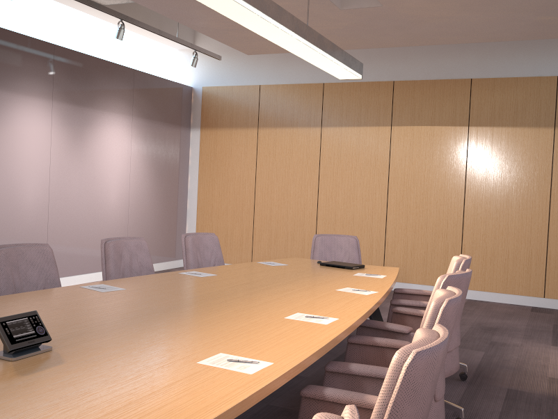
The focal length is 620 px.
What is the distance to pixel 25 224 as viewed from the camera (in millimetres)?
7324

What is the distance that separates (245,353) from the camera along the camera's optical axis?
2.39 meters

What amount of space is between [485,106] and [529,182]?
1.18 metres

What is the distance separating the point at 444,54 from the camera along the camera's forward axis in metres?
8.66

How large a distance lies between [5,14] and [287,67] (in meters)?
4.12

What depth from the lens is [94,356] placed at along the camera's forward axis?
2.26 metres

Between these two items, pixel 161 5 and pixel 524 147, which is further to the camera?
pixel 524 147

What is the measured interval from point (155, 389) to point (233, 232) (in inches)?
322

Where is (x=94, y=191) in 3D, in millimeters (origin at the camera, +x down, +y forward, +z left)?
(-241, 8381, 2502)

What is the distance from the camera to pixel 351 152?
923 centimetres

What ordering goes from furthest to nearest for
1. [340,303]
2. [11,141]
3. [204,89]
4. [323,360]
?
[204,89]
[11,141]
[323,360]
[340,303]

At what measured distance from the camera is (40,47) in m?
7.38

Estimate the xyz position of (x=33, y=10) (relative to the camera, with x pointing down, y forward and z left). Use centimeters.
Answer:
(-248, 766, 306)

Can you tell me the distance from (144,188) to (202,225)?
1361mm

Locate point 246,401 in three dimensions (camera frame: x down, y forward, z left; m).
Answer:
(0.59, 1.89, 0.10)

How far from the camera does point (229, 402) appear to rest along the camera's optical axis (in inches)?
72.6

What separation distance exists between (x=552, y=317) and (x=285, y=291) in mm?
4913

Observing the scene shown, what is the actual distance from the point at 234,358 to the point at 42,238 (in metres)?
5.94

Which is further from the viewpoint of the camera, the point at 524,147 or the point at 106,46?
the point at 106,46

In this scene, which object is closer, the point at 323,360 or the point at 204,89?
the point at 323,360

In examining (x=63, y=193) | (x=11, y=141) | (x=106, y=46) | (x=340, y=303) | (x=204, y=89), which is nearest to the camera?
(x=340, y=303)

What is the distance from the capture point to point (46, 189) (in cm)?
759

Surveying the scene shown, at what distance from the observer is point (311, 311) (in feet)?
10.8
